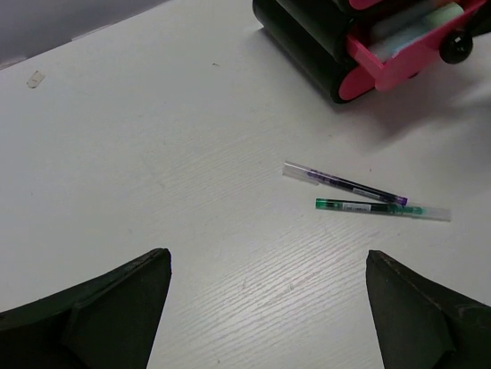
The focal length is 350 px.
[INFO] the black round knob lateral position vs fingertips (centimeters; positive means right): 17.8
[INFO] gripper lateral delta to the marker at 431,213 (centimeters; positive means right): 16.7
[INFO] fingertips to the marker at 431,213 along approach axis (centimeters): 15.8
